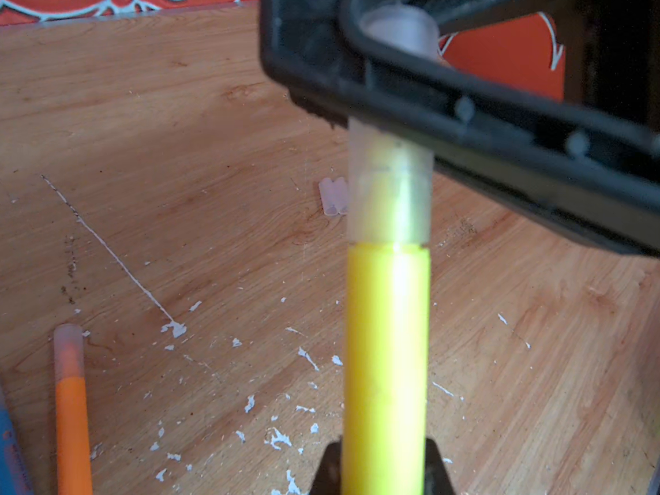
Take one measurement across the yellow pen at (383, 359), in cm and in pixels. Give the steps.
Real size ≈ 1.4 cm
Edge pixels: (346, 359), (427, 361)
Size in the image = sqrt((427 - 346)^2 + (361 - 359)^2) = 81 px
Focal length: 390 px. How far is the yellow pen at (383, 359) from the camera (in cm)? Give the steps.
Distance = focal length * real size / size in the image = 390 * 1.4 / 81 = 6.7 cm
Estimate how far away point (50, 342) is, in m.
0.264
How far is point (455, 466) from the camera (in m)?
0.304
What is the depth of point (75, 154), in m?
0.347
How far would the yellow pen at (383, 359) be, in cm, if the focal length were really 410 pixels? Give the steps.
Distance = focal length * real size / size in the image = 410 * 1.4 / 81 = 7.1 cm
